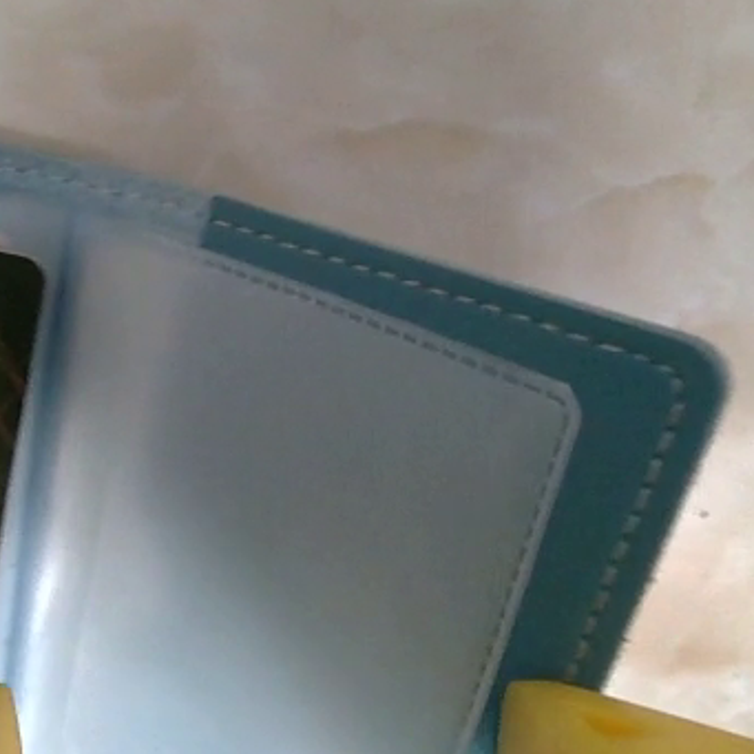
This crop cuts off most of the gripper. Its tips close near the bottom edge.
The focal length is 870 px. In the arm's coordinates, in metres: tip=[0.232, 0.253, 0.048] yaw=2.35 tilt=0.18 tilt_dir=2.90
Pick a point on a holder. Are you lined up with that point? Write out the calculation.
Holder: pixel (664, 454)
Spot straight below the gripper: (250, 682)
Gap right in the picture ≈ 0.033 m
Gap up in the picture ≈ 0.035 m
Picture right, in the arm's axes = (cos(yaw), sin(yaw)) = (cos(2.35), sin(2.35)) = (-0.703, 0.711)
Picture up, in the arm's axes = (-sin(yaw), cos(yaw)) = (-0.711, -0.703)
Move = gap right × picture right + gap up × picture up = 0.033 × (-0.703, 0.711) + 0.035 × (-0.711, -0.703) = (-0.048, -0.001) m
Goal = tip + move = (0.232, 0.253) + (-0.048, -0.001) = (0.184, 0.252) m
Length of the move = √((-0.048)² + (-0.001)²) = 0.048 m
Lined up (within 0.02 m)? 0.048 ≥ 0.02, so no
